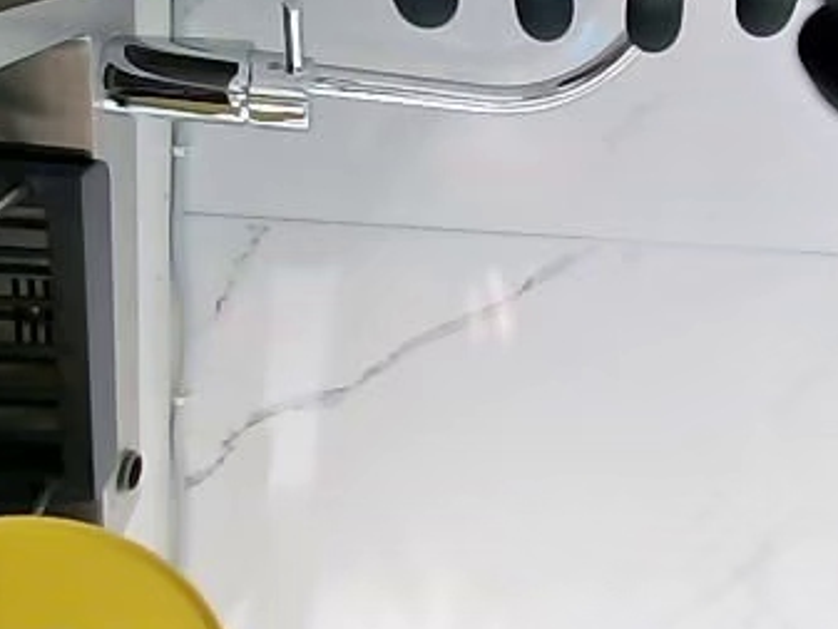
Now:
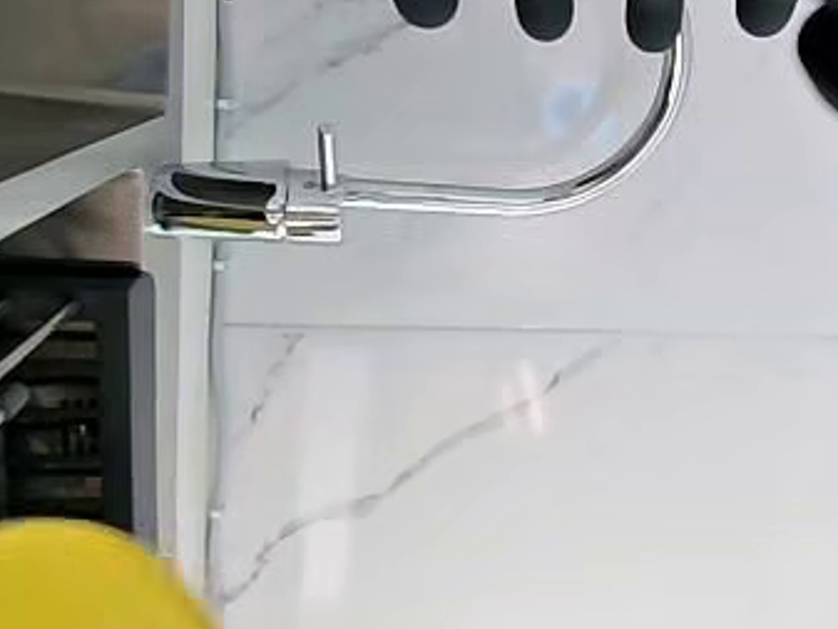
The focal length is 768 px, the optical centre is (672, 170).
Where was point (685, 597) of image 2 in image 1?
[647, 493]
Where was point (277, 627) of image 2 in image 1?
[243, 511]
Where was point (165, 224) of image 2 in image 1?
[118, 101]
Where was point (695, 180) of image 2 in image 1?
[681, 88]
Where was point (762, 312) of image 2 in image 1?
[740, 225]
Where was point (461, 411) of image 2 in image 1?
[432, 310]
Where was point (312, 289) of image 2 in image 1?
[277, 180]
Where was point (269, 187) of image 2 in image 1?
[232, 66]
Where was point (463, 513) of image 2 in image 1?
[433, 408]
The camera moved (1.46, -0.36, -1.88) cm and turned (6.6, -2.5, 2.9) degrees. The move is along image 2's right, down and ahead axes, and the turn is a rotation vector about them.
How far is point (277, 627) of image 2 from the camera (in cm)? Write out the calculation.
In image 1: (243, 511)
Lens distortion: small
With the camera's turn undone = (243, 511) rotated by (-6.6, 2.5, -2.9) degrees = (282, 635)
Parallax in y = 635 − 627 = 8 px, too small to triangulate
Estimated depth ≈ 66.1 cm
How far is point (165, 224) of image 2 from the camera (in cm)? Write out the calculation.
In image 1: (118, 101)
Lens distortion: small
With the camera's turn undone = (118, 101) rotated by (-6.6, 2.5, -2.9) degrees = (168, 217)
Parallax in y = 217 − 224 = -7 px, too small to triangulate
Estimated depth ≈ 43.7 cm
